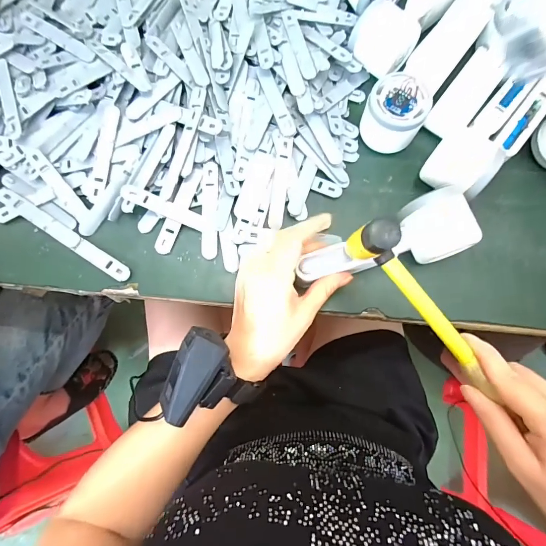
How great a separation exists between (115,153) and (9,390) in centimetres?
37.6

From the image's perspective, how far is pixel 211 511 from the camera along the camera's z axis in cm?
18.8

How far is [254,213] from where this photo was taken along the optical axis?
0.341m

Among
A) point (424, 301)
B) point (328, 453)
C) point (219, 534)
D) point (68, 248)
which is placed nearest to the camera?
point (219, 534)

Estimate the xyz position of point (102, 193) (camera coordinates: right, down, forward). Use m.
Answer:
(-0.167, -0.078, 0.338)

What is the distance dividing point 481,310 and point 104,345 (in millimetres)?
1035

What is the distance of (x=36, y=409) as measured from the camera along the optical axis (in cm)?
74.2

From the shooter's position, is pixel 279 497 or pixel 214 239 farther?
pixel 214 239

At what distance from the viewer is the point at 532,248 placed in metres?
0.346

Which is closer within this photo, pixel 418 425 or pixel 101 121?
pixel 101 121

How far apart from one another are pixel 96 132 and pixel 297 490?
0.352 metres

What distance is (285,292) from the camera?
0.266m

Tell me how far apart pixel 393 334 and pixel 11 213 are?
1.532ft

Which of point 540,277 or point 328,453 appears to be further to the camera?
point 540,277

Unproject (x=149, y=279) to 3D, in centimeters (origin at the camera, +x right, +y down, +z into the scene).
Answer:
(-12.0, 0.6, 33.2)

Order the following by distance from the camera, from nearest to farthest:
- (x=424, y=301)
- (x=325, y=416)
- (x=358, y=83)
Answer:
(x=424, y=301) < (x=358, y=83) < (x=325, y=416)

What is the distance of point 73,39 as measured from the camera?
357mm

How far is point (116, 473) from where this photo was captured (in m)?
0.286

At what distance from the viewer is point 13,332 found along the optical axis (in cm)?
48.2

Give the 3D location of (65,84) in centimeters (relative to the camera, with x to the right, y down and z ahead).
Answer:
(-20.8, -19.0, 34.6)

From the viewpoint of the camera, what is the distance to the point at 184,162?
1.093 ft

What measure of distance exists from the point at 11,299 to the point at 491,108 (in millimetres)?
639

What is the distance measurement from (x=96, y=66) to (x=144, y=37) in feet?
0.189
